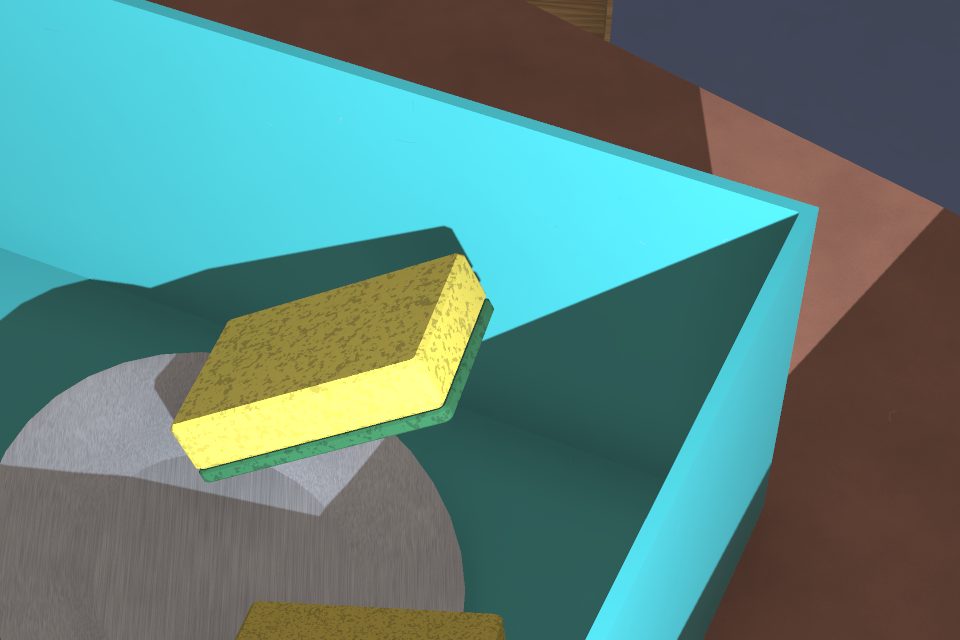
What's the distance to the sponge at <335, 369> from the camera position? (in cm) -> 79.4
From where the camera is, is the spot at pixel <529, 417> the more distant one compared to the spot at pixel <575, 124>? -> No
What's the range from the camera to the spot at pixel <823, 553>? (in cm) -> 88.5
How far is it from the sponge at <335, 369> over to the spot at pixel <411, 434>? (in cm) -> 13.1
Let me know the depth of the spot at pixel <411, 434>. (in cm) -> 91.9
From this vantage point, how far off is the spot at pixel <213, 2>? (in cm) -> 112.5
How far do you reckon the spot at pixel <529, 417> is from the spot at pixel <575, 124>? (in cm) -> 20.5
